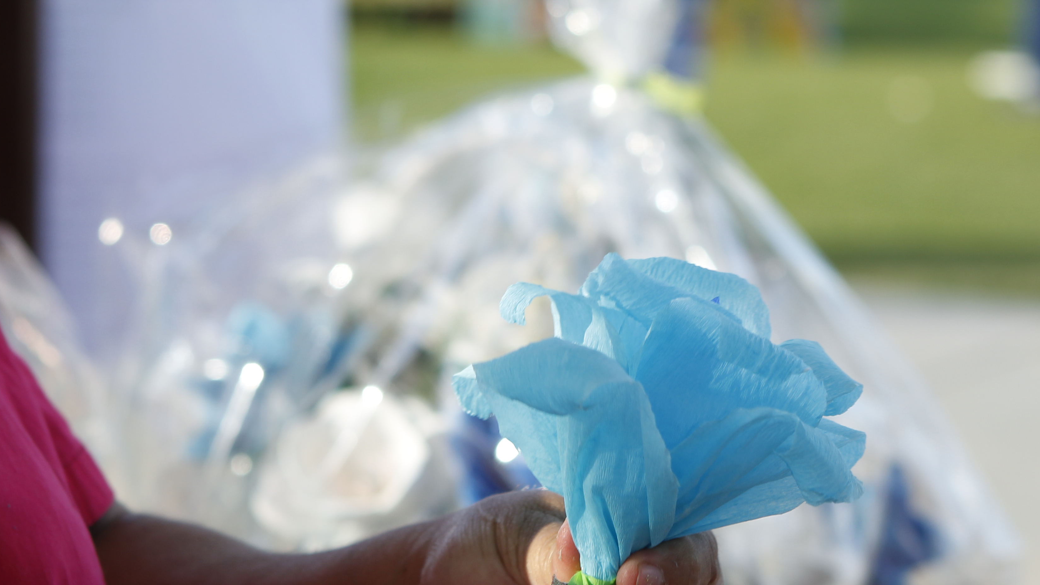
depth of the colorful tissue paper at (666, 410)
Report lengths in centimeters. Just the number.
65.2
